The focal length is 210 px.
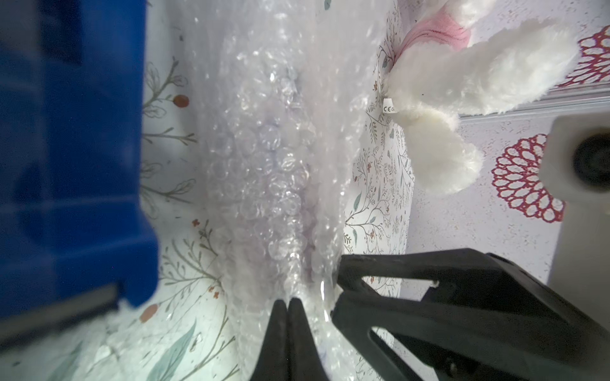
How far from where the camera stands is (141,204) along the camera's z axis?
0.292 feet

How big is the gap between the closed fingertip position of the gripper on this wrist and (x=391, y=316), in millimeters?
46

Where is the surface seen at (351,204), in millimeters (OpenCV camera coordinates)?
(74, 18, 258)

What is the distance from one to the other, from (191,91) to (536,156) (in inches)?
30.31

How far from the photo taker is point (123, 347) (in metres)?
0.087

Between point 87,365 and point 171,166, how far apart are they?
0.077 m

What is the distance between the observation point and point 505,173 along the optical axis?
21.45 inches

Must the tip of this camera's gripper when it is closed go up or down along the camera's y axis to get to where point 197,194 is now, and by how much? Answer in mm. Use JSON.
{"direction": "up", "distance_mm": 48}

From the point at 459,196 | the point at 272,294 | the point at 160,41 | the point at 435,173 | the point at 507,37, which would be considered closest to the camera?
the point at 160,41

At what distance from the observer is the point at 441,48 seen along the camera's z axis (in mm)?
281

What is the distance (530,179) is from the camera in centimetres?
51.4

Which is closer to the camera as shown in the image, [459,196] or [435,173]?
[435,173]

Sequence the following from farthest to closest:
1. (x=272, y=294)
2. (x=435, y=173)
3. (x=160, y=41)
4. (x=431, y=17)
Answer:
(x=431, y=17) > (x=435, y=173) > (x=272, y=294) > (x=160, y=41)

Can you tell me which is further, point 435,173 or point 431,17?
point 431,17

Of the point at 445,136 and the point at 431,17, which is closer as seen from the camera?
the point at 445,136

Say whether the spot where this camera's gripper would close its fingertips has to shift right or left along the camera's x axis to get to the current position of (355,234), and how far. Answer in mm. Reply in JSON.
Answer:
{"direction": "right", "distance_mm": 83}

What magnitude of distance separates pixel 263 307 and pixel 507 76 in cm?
26.7

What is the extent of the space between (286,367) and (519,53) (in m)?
0.277

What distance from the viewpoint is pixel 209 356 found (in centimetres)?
11.9

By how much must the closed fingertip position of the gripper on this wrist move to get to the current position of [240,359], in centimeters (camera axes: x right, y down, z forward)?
(-3.1, 5.0, 3.8)

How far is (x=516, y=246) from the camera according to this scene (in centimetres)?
49.9

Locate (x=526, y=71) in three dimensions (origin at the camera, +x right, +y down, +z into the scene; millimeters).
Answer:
(201, -93, 181)

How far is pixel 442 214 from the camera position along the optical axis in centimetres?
60.3

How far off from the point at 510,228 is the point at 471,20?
1.571ft

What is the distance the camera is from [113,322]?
84 mm

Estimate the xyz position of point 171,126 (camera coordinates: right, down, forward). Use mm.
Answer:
(-53, -26, 95)
